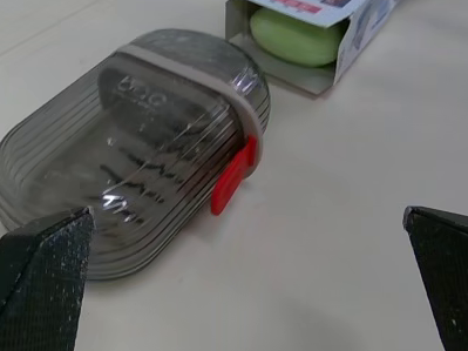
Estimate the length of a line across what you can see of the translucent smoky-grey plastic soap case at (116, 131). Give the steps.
True size ≈ 6.8 cm
Opposite edges: (68, 87), (199, 208)
Size in pixels = √((199 − 68)² + (208 − 87)²) = 178 px
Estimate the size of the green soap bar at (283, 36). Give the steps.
True size ≈ 4.6 cm
Opposite edges: (251, 29), (337, 49)
Size in pixels = √((337 − 251)² + (49 − 29)²) = 88 px
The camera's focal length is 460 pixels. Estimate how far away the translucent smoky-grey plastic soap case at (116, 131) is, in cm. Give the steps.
Distance from the camera = focal length × true size ÷ size in pixels = 460 × 6.8 ÷ 178 = 17.6 cm
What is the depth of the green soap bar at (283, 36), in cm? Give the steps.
Distance from the camera = focal length × true size ÷ size in pixels = 460 × 4.6 ÷ 88 = 24.0 cm
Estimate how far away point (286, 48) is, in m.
0.24
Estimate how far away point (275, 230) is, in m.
0.18
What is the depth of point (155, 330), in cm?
14.8
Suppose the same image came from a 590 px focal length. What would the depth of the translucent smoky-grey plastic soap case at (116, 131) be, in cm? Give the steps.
Distance from the camera = focal length × true size ÷ size in pixels = 590 × 6.8 ÷ 178 = 22.5 cm
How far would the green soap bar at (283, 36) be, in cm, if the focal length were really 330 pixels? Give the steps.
Distance from the camera = focal length × true size ÷ size in pixels = 330 × 4.6 ÷ 88 = 17.2 cm
